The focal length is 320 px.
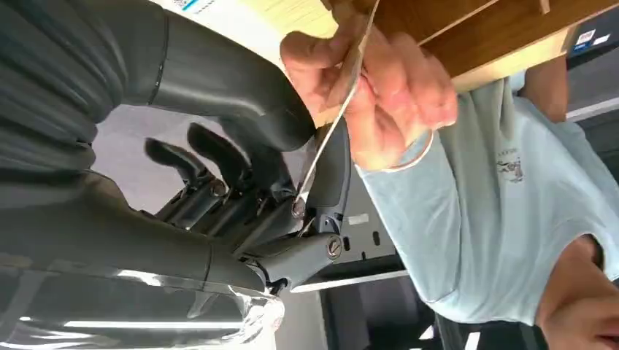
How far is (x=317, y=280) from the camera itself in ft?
3.33

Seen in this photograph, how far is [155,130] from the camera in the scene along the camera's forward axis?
6.195 ft

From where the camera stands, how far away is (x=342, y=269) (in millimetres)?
1012

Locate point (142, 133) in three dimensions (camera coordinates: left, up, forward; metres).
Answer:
(1.003, 0.266, 1.884)

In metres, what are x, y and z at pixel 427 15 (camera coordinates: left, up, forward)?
(-0.078, 0.108, 0.210)

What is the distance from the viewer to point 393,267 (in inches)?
38.14

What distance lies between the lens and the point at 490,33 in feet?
0.69

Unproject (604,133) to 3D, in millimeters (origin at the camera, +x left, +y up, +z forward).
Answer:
(-2806, 415, 2979)

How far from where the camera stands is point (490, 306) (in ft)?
1.53

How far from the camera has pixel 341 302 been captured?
3.57 m

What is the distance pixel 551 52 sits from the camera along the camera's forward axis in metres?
0.47

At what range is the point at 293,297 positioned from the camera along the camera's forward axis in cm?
308.5
